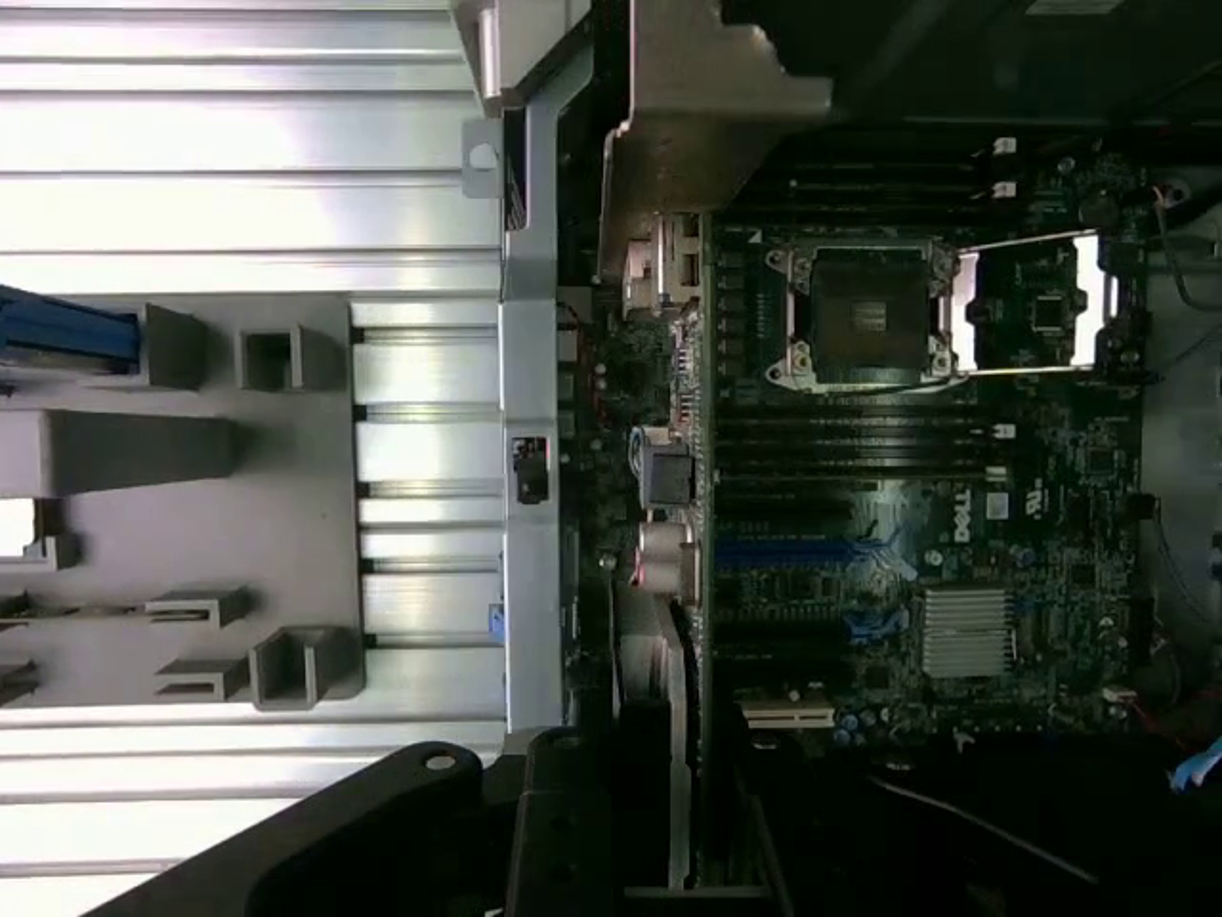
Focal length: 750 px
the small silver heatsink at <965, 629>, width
Roughly 45 millimeters.
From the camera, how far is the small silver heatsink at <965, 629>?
The small silver heatsink at <965, 629> sits about 375 millimeters away.
